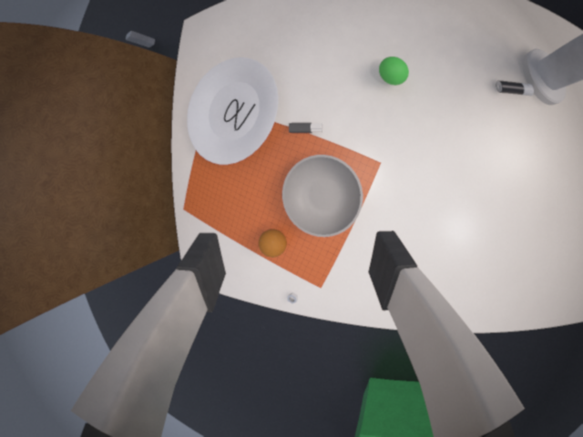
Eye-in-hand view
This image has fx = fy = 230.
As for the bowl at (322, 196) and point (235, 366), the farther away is point (235, 366).
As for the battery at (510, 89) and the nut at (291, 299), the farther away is the nut.
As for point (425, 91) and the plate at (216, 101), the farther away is the plate at (216, 101).
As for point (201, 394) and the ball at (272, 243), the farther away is point (201, 394).
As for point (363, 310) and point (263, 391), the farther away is point (263, 391).
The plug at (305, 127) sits 29cm from the camera.
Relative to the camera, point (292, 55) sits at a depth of 28cm.
